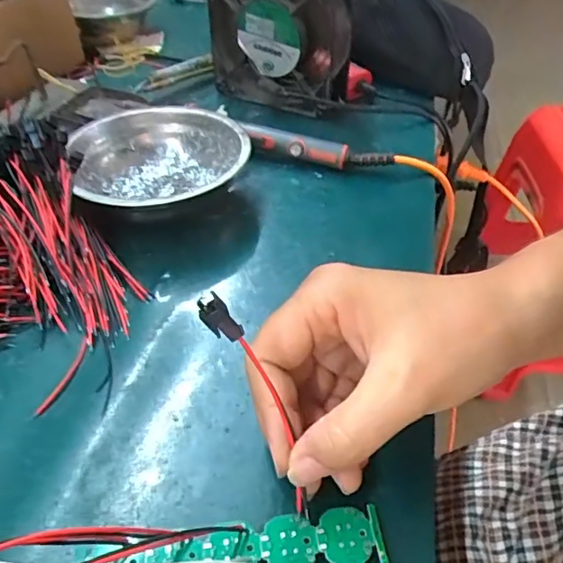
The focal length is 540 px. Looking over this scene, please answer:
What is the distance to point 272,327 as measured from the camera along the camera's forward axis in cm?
22.0

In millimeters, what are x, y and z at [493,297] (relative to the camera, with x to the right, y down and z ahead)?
(84, 6, 216)

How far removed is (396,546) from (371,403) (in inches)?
2.57

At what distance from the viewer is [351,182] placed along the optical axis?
406 mm

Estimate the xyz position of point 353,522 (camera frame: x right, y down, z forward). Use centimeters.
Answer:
(2.9, 9.7, 21.7)

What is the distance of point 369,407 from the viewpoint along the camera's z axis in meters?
0.196

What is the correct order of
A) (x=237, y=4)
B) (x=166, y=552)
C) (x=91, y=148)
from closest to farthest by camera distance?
(x=166, y=552)
(x=91, y=148)
(x=237, y=4)

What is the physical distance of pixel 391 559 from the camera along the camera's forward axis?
212 mm

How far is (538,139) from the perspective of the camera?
934 mm

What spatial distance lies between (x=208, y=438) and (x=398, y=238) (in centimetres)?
18.5

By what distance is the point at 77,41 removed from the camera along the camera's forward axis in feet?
1.801

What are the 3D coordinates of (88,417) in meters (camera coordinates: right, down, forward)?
(-0.092, 0.065, 0.257)

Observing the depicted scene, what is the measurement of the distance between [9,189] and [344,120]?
273mm

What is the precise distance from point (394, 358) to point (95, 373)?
157 mm

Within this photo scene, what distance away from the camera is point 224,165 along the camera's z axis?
1.303 ft

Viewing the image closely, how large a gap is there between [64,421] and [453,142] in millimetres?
421

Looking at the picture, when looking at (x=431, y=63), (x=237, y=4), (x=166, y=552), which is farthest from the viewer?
(x=431, y=63)

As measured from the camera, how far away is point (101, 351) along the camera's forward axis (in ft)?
0.939

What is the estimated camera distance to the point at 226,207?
1.242 feet

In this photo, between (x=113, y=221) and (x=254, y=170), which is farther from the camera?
(x=254, y=170)

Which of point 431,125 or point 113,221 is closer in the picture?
point 113,221

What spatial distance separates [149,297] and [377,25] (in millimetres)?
361

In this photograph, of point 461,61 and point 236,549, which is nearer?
point 236,549
